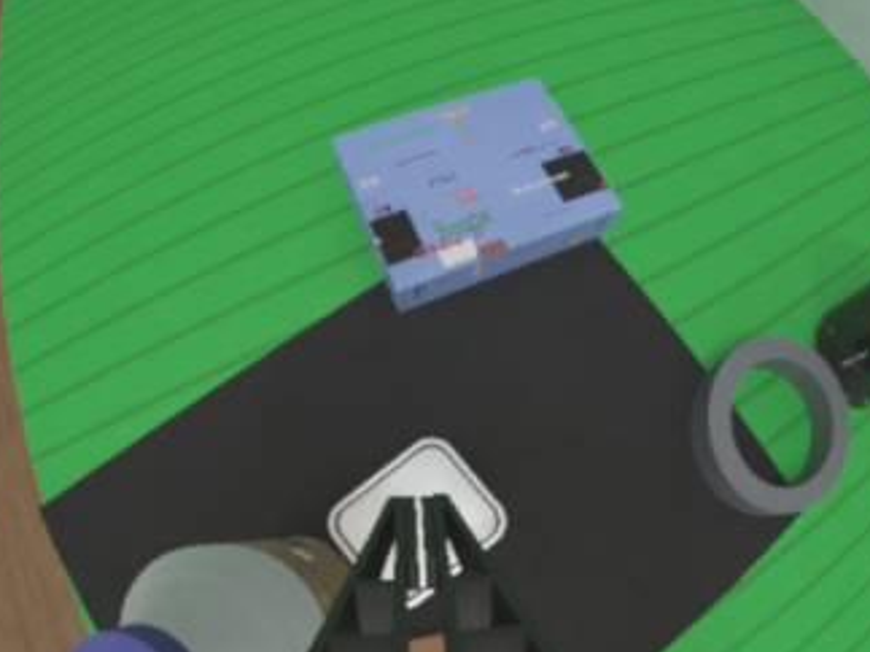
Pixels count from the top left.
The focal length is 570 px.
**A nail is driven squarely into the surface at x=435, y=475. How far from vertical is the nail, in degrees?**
1 deg

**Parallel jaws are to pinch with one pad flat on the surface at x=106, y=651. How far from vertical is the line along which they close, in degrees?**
0 deg

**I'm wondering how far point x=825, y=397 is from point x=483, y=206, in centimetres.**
24 cm

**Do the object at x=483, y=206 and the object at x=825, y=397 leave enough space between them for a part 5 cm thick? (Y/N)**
Y

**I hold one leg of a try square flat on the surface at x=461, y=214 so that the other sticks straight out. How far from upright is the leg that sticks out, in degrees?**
0 deg

